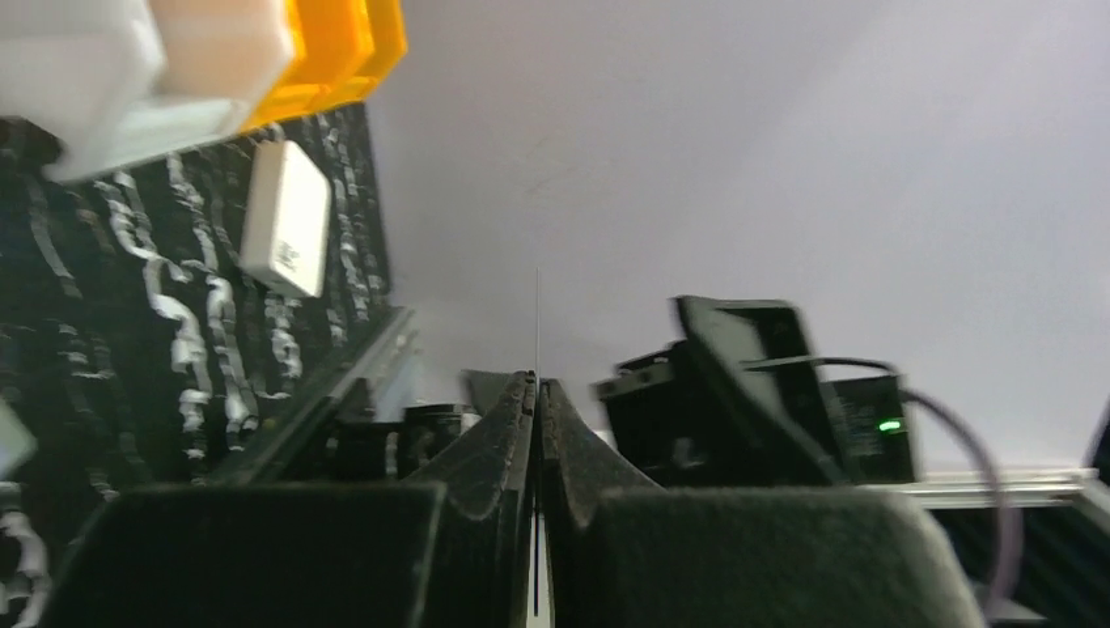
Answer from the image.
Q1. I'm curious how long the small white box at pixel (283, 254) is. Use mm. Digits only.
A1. 111

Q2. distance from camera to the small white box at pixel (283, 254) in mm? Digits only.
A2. 396

